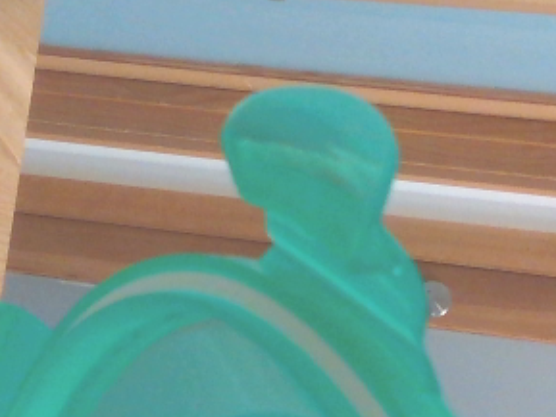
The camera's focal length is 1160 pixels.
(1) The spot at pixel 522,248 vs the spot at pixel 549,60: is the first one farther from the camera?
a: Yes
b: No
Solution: a
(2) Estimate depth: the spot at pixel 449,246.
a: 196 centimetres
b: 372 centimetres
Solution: a
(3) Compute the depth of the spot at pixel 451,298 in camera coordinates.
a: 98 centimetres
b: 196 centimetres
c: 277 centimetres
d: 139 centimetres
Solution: b
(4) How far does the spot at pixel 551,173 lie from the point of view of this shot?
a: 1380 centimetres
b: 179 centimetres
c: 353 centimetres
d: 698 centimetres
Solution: b
